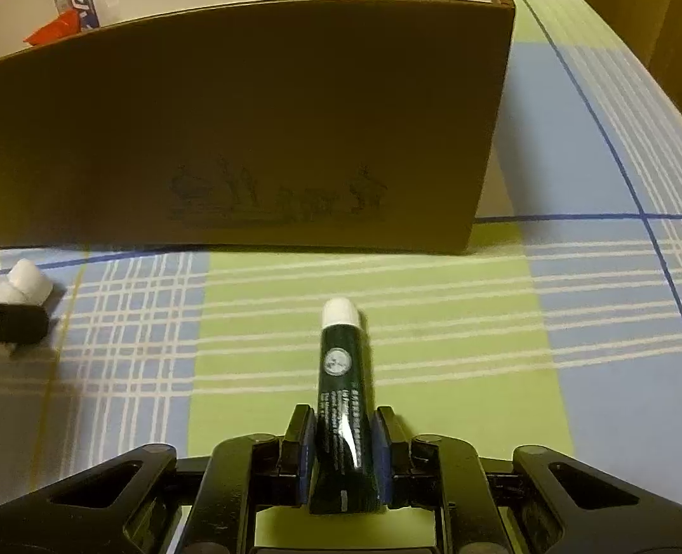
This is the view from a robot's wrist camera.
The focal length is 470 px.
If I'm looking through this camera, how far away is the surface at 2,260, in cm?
~23.5 centimetres
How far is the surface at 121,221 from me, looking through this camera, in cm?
~20.8 centimetres
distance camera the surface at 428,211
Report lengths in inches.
~7.3 inches
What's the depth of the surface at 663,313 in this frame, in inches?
~7.2 inches
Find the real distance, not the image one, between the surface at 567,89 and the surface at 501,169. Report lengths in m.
~0.103 metres
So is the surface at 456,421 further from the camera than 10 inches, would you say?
No
